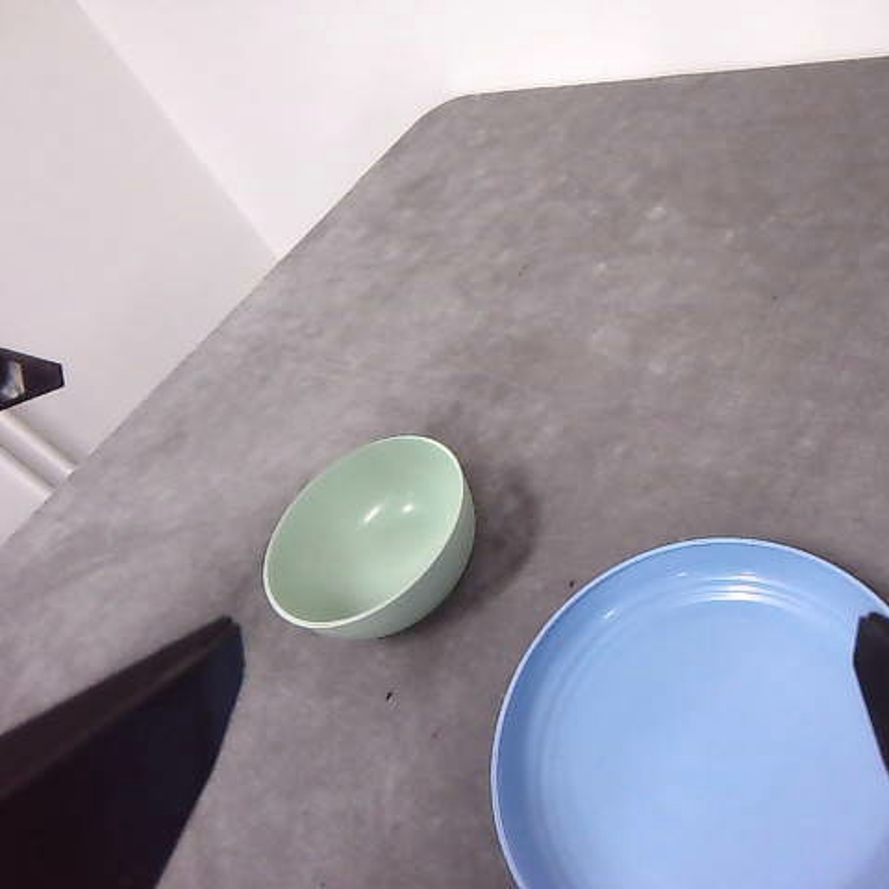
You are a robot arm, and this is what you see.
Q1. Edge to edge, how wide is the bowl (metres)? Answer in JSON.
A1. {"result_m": 0.133}

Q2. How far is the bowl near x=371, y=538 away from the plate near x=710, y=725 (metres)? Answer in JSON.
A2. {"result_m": 0.274}

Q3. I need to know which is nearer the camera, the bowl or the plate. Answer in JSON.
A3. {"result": "plate"}

